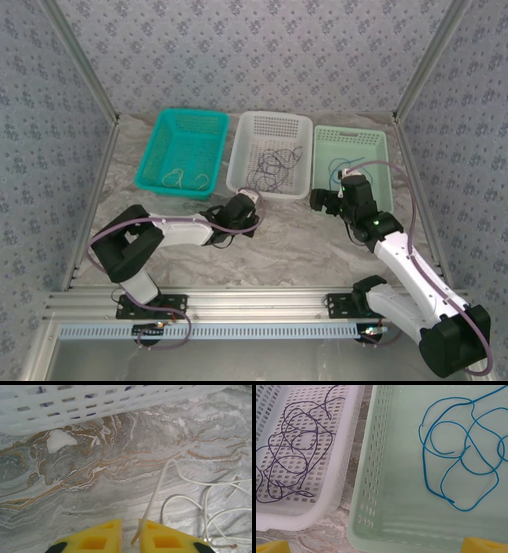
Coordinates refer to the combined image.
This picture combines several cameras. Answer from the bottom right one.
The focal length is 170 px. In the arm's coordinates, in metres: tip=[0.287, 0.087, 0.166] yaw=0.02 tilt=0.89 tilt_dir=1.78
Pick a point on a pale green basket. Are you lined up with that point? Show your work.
Pale green basket: pixel (377, 522)
Going straight down, the gripper lands at: (393, 551)
Gap right in the picture ≈ -0.028 m
Gap up in the picture ≈ 0.043 m
Picture right, in the arm's axes = (cos(yaw), sin(yaw)) = (cos(0.02), sin(0.02)) = (1.000, 0.020)
Picture up, in the arm's axes = (-sin(yaw), cos(yaw)) = (-0.020, 1.000)
Move = gap right × picture right + gap up × picture up = -0.028 × (1.000, 0.020) + 0.043 × (-0.020, 1.000) = (-0.029, 0.042) m
New position = tip + move = (0.287, 0.087) + (-0.029, 0.042) = (0.258, 0.129) m
Distance to move = √((-0.029)² + 0.042²) = 0.051 m
Lined up (within 0.02 m)? 0.051 ≥ 0.02, so no
